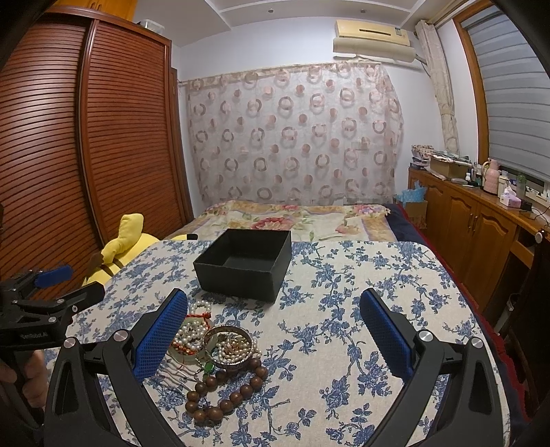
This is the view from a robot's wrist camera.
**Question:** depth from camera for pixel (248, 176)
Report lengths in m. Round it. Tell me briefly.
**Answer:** It's 2.2 metres away.

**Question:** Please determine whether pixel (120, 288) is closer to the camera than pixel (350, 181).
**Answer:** Yes.

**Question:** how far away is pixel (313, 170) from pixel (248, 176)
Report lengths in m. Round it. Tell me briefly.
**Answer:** Just about 0.7 metres.

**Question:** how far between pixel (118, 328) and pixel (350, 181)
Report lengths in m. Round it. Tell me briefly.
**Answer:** About 2.2 metres, straight-line.

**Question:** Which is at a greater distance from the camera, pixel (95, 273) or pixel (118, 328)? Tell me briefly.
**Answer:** Pixel (95, 273) is the farther one.

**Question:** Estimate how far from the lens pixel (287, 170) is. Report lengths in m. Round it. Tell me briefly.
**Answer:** Looks like 2.1 metres.

